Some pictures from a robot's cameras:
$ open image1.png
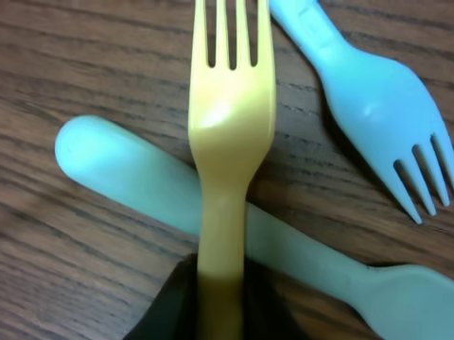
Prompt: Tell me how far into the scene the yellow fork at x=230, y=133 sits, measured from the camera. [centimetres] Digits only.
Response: 8.9

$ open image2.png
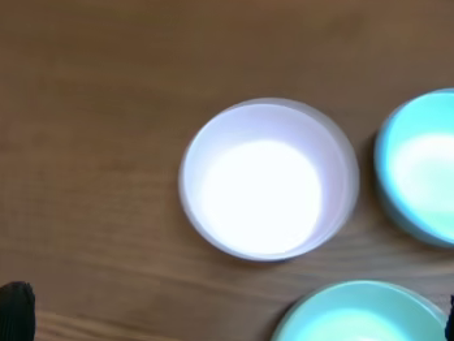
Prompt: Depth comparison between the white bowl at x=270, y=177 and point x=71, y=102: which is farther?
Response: point x=71, y=102

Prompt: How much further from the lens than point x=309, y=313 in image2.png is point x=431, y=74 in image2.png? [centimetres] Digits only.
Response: 9.9

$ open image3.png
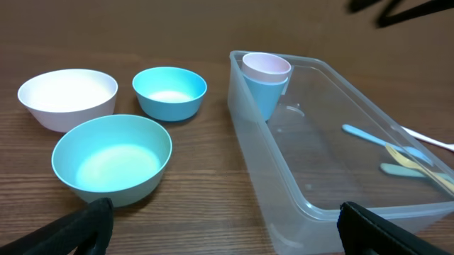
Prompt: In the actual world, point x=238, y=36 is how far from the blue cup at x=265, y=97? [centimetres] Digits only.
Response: 28.6

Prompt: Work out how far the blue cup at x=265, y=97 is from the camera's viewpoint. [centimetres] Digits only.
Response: 35.9

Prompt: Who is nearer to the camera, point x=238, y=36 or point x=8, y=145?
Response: point x=8, y=145

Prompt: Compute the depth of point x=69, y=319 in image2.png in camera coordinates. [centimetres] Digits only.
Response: 32.4

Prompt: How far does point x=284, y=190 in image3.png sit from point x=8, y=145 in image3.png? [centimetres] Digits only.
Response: 33.9

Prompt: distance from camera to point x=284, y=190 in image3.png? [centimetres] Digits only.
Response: 20.0

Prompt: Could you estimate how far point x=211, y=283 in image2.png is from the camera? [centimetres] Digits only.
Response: 32.6

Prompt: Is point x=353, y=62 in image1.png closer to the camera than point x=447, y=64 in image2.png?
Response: yes

